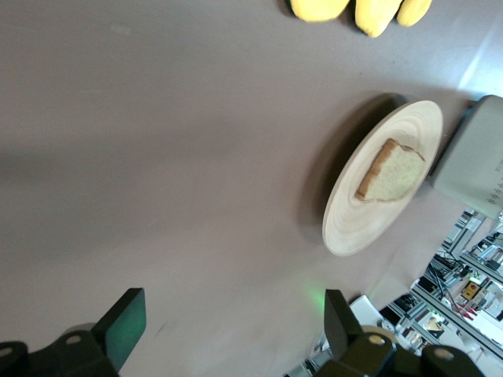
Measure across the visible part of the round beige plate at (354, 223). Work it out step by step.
True size ≈ 28.1 cm
Edges: (330, 250), (433, 103)
Size in pixels = √((433 − 330)² + (250 − 103)²) = 179 px
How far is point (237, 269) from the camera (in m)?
0.446
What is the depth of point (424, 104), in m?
0.450
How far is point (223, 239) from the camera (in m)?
0.390
